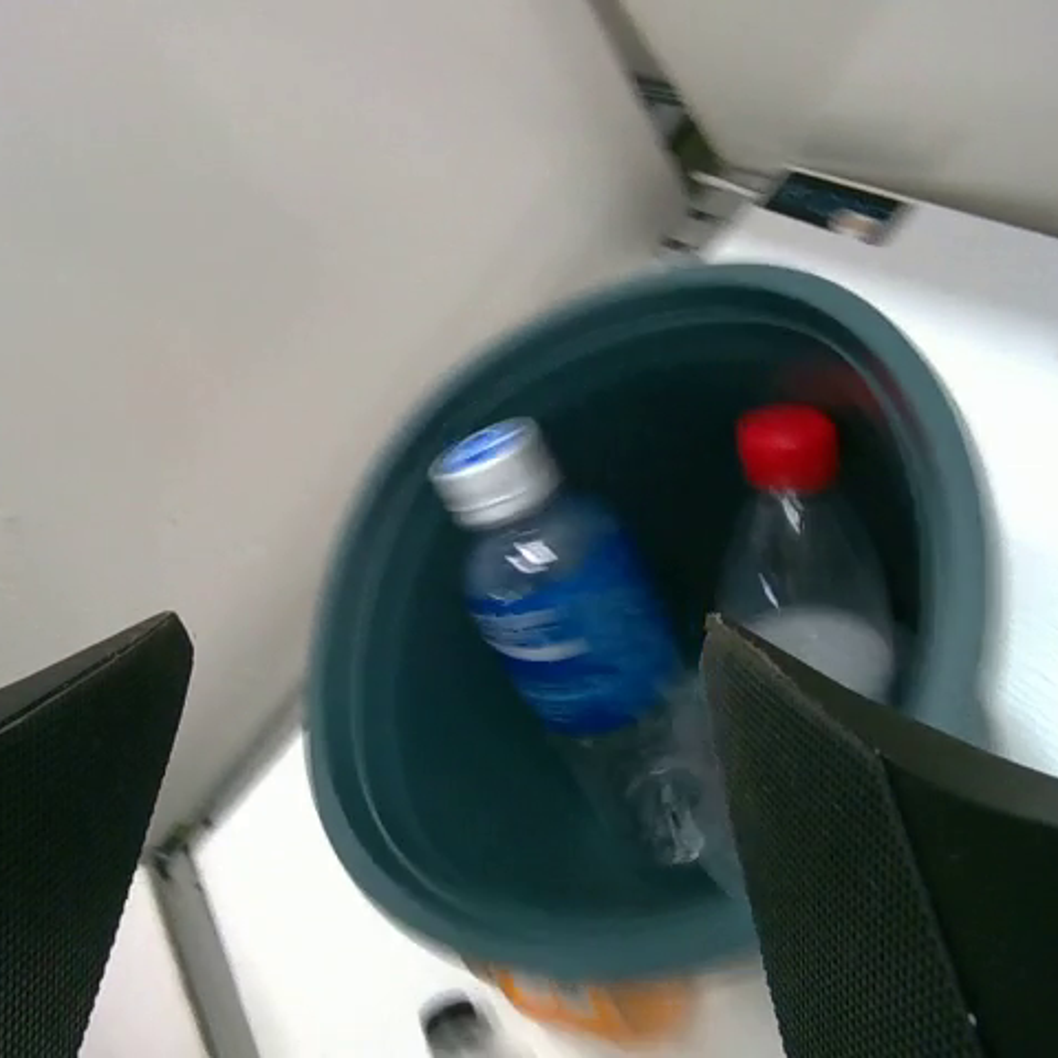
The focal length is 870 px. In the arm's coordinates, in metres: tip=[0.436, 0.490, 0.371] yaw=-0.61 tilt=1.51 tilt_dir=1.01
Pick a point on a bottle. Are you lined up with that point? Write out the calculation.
Bottle: at (563, 605)
Going straight down, the gripper lands at: (924, 943)
Offset right in the picture ≈ -0.051 m
Offset up in the picture ≈ 0.087 m
Picture right, in the arm's axes = (cos(yaw), sin(yaw)) = (cos(-0.61), sin(-0.61)) = (0.820, -0.573)
Picture up, in the arm's axes = (-sin(yaw), cos(yaw)) = (0.573, 0.820)
Move = offset right × picture right + offset up × picture up = -0.051 × (0.820, -0.573) + 0.087 × (0.573, 0.820) = (0.008, 0.101) m
Goal = tip + move = (0.436, 0.490) + (0.008, 0.101) = (0.444, 0.591) m
Distance to move = √(0.008² + 0.101²) = 0.101 m
Lined up (within 0.02 m)? 0.101 ≥ 0.02, so no
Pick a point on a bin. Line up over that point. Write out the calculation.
Bin: at (457, 821)
Going straight down, the gripper lands at: (924, 943)
Offset right in the picture ≈ -0.106 m
Offset up in the picture ≈ 0.022 m
Picture right, in the arm's axes = (cos(yaw), sin(yaw)) = (cos(-0.61), sin(-0.61)) = (0.820, -0.573)
Picture up, in the arm's axes = (-sin(yaw), cos(yaw)) = (0.573, 0.820)
Move = offset right × picture right + offset up × picture up = -0.106 × (0.820, -0.573) + 0.022 × (0.573, 0.820) = (-0.074, 0.079) m
Goal = tip + move = (0.436, 0.490) + (-0.074, 0.079) = (0.362, 0.569) m
Distance to move = √((-0.074)² + 0.079²) = 0.108 m
Lined up to begin with (within 0.02 m)? 0.108 ≥ 0.02, so no
